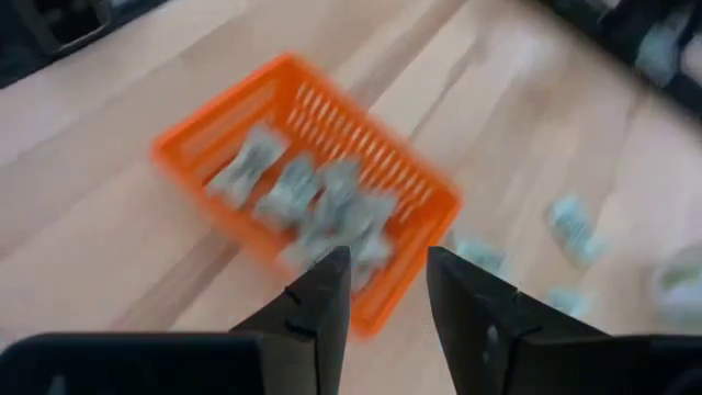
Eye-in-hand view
How far from the camera would you say the surface at x=43, y=341 is?
[1] 3.5 centimeters
[2] 7.3 centimeters
Answer: [1] 3.5 centimeters
Distance from the surface at x=244, y=268 to the surface at x=43, y=341?
[1] 19.8 centimeters
[2] 9.5 centimeters
[3] 13.7 centimeters
Answer: [1] 19.8 centimeters
How far away from the viewer does the surface at x=244, y=268 sit?
[1] 37.8 centimeters
[2] 22.7 centimeters
[3] 13.6 centimeters
[4] 62.8 centimeters
Answer: [2] 22.7 centimeters
Measure how far the surface at x=237, y=166 and the surface at x=450, y=72 are from each other.
[1] 51.5 centimeters
[2] 23.6 centimeters
[3] 4.9 centimeters
[4] 10.8 centimeters
Answer: [2] 23.6 centimeters
nearer the camera? the surface at x=450, y=72 or the surface at x=259, y=247
[1] the surface at x=259, y=247
[2] the surface at x=450, y=72
Answer: [1] the surface at x=259, y=247
What distance is there between the surface at x=339, y=48 and the surface at x=259, y=247?
[1] 15.1 centimeters
[2] 21.9 centimeters
Answer: [2] 21.9 centimeters
